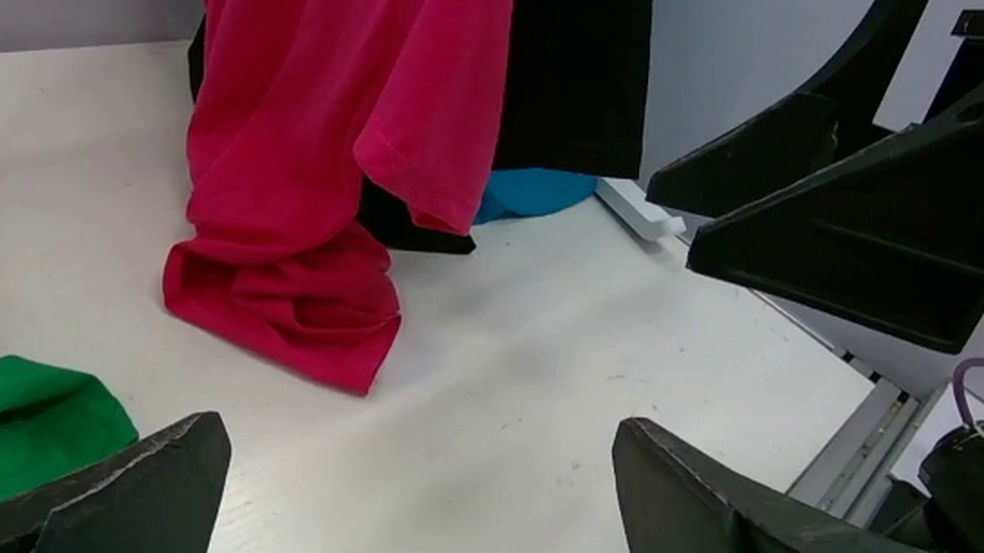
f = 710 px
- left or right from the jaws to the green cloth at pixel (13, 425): Left
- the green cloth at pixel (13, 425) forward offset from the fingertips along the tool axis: 8.9 cm
